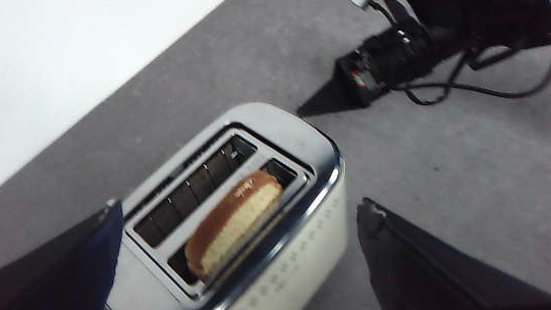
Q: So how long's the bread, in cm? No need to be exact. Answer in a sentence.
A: It's about 11 cm long.
